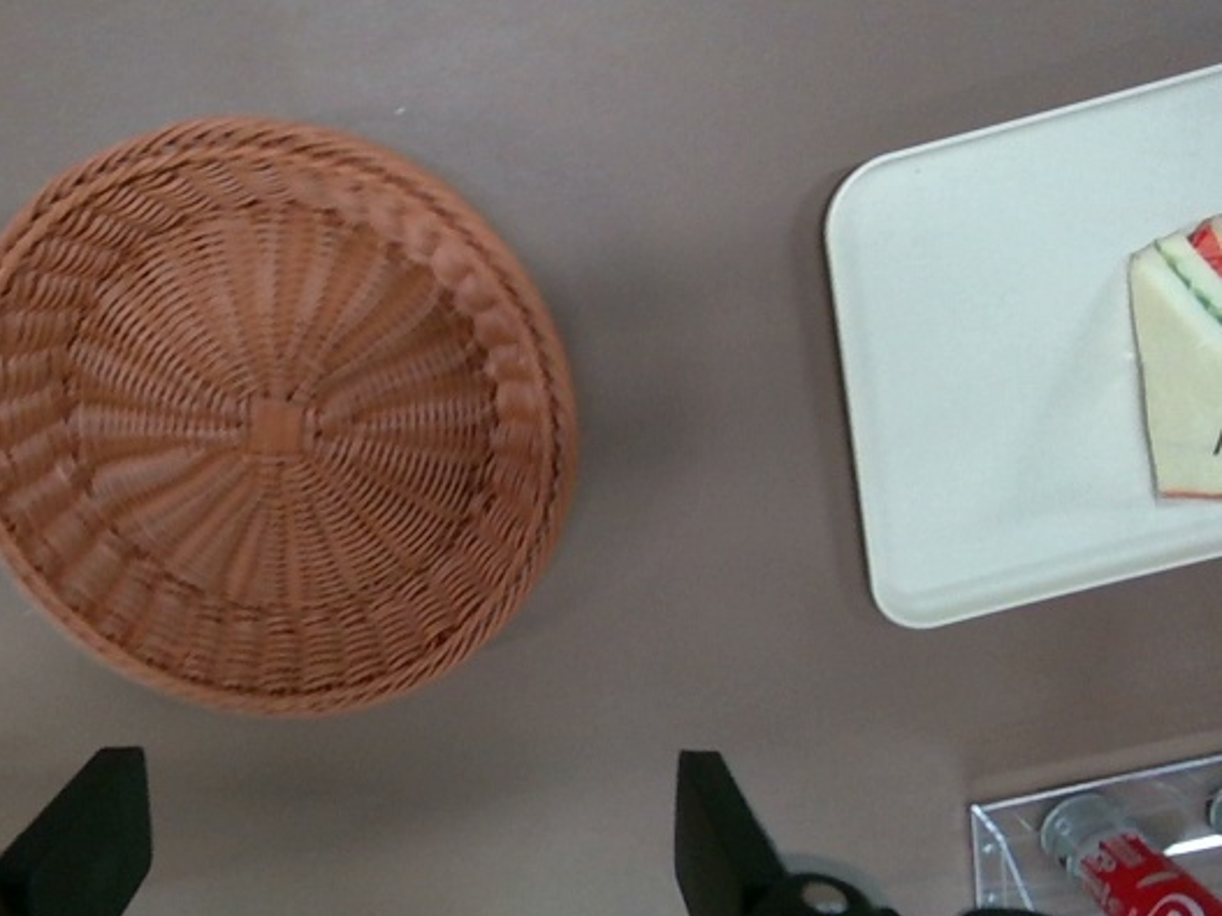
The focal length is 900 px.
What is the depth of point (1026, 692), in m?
0.547
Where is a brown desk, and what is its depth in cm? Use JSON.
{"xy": [666, 212], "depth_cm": 44.6}
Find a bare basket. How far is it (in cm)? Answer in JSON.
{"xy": [270, 418], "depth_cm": 46.3}
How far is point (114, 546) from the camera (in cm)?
47.7
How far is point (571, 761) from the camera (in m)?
0.553
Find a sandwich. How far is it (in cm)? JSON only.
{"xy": [1179, 372], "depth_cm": 45.4}
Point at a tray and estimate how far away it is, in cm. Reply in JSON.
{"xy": [977, 349], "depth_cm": 47.3}
